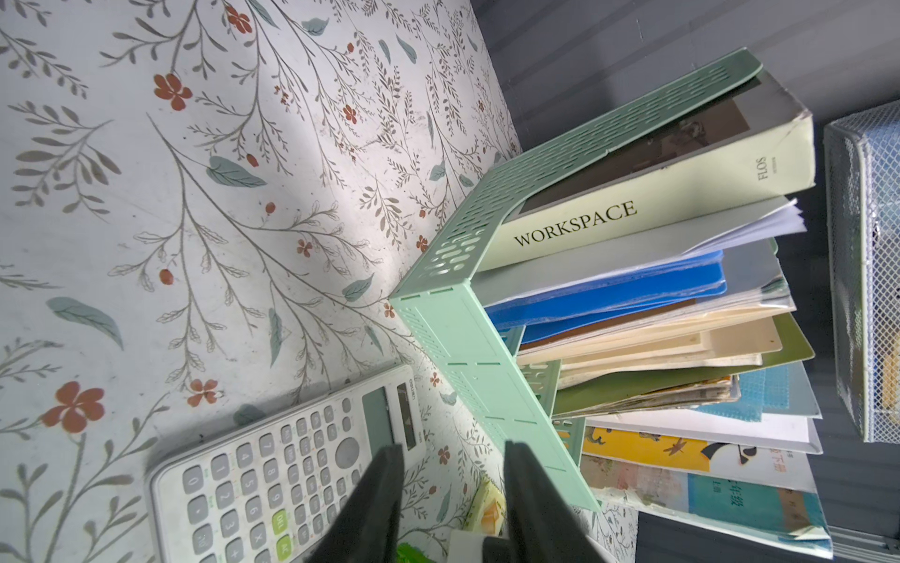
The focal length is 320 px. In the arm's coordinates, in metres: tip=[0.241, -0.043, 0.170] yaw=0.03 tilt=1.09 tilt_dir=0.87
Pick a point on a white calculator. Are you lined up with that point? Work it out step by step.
White calculator: pixel (273, 477)
Spot straight below the gripper: (246, 414)
Gap right in the picture: about 0.013 m
Gap up in the picture: about -0.032 m
Picture right, in the arm's axes = (cos(yaw), sin(yaw)) = (cos(0.03), sin(0.03)) = (1.000, 0.030)
Picture up, in the arm's axes = (-sin(yaw), cos(yaw)) = (-0.030, 1.000)
Move = gap right * picture right + gap up * picture up = 0.013 * (1.000, 0.030) + (-0.032) * (-0.030, 1.000) = (0.014, -0.032) m
New position = tip + move = (0.241, -0.043) + (0.014, -0.032) = (0.255, -0.075) m
Distance to move = sqrt(0.014^2 + (-0.032)^2) = 0.035 m
Lined up (within 0.02 m)? 0.035 >= 0.02, so no
